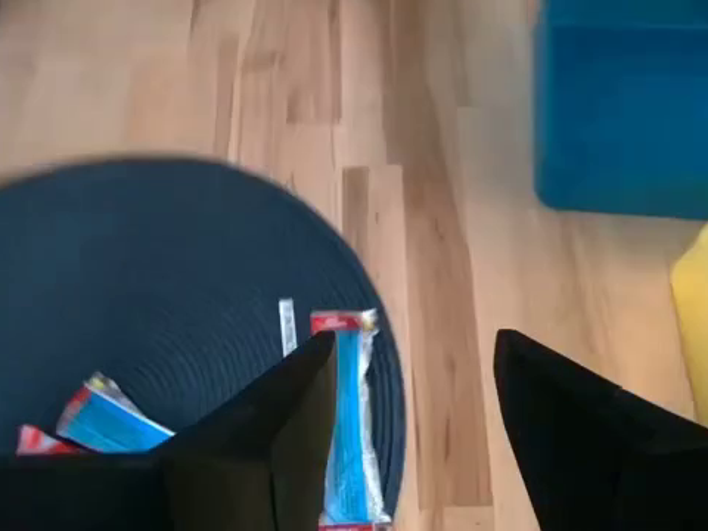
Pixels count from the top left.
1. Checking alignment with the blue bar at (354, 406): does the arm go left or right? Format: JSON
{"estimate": "left"}
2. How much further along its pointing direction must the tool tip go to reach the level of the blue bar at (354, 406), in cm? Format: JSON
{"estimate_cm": 13.2}
